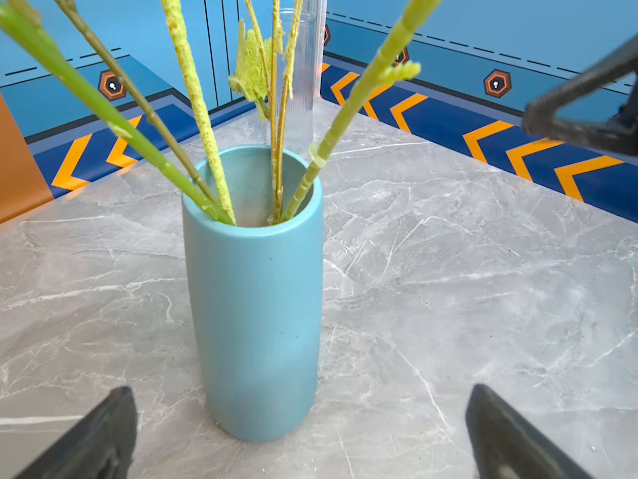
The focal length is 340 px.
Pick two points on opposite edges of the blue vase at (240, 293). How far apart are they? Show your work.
Physical size: about 7.5 cm
Opposite edges: (190, 295), (322, 291)
Size in the image = sqrt((322 - 190)^2 + (295 - 291)^2) = 132 px
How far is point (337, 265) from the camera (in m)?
0.421
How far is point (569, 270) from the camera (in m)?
0.433
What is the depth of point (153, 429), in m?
0.284
